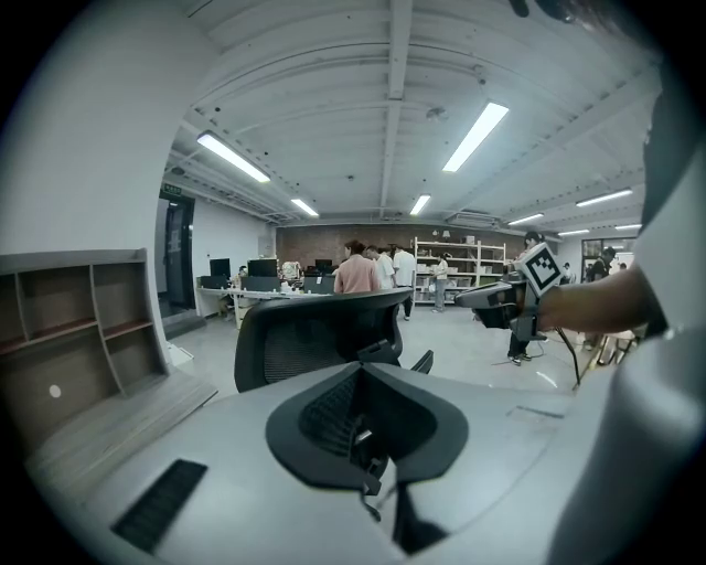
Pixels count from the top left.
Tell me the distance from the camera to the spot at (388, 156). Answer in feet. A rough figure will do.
~7 ft
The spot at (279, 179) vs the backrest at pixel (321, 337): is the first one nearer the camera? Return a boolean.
False
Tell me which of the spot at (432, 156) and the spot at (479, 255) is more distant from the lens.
The spot at (479, 255)
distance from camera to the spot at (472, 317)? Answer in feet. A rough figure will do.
~12 ft
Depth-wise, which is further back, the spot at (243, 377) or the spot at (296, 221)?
The spot at (296, 221)
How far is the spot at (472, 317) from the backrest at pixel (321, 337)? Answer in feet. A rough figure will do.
~15 ft
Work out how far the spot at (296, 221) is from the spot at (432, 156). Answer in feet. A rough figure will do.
~15 ft
